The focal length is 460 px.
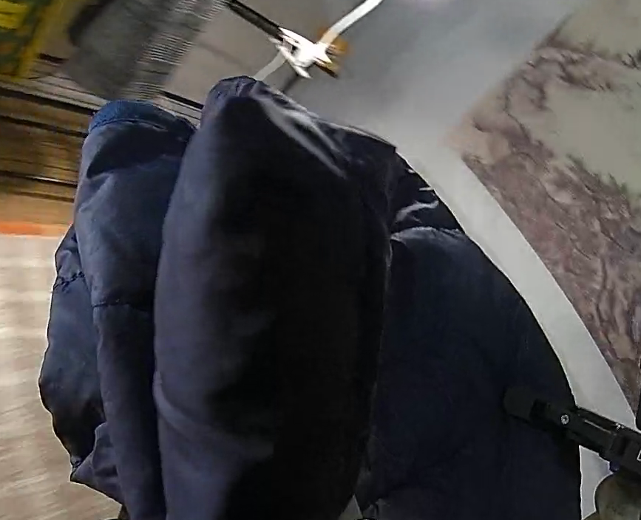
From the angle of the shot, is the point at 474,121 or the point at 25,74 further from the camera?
the point at 474,121

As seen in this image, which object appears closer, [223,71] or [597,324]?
[597,324]

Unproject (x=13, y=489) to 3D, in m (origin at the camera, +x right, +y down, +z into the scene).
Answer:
(-0.182, 0.135, 0.203)

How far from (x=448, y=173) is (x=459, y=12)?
57.4 cm

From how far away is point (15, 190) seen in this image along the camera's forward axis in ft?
2.63

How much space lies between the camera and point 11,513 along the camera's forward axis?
0.19 meters

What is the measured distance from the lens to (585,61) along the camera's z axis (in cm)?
102.9

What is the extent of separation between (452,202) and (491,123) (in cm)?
25.8

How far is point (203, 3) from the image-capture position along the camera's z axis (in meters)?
0.66

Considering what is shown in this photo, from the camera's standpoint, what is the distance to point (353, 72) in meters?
1.50

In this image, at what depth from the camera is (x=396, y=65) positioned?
4.596ft

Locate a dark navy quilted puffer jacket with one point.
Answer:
(266,337)

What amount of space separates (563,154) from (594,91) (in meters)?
0.21

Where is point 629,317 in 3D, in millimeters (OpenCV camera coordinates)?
(750, 97, 909)

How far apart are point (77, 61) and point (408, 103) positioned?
39.45 inches

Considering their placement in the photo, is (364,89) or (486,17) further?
(364,89)

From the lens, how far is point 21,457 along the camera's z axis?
221 millimetres

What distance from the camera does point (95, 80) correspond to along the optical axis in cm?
61.8
